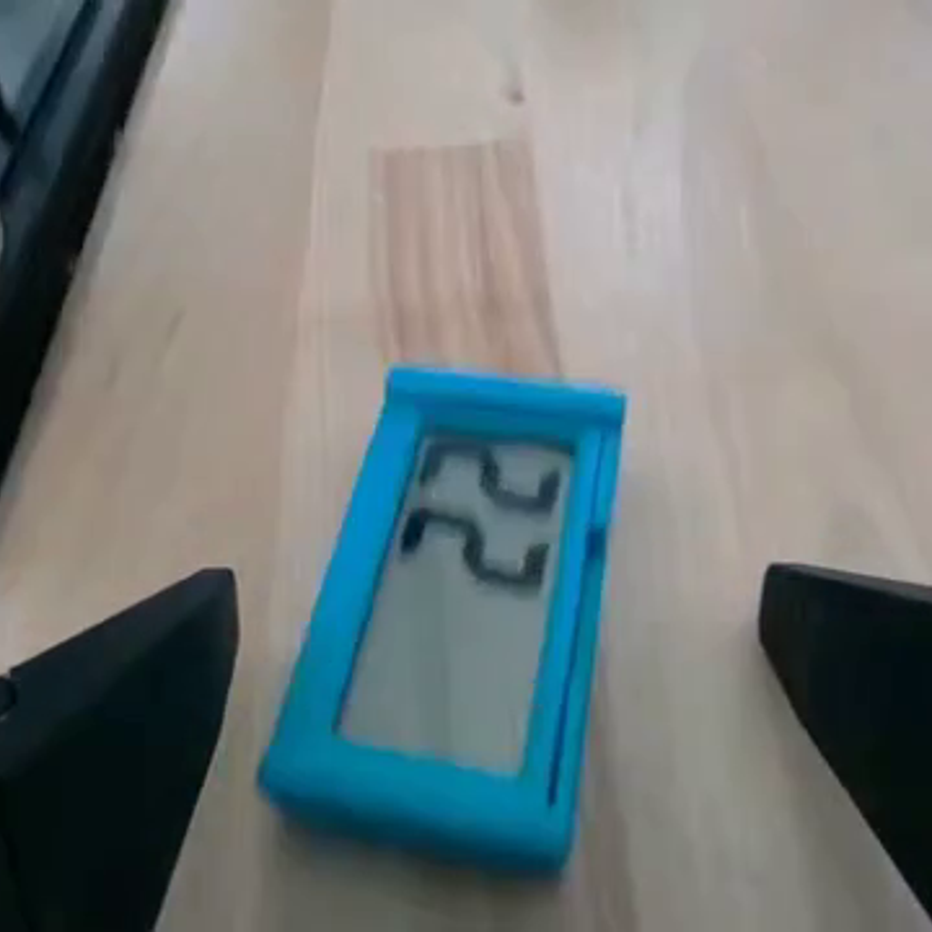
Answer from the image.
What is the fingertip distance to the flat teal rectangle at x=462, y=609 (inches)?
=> 0.3 in
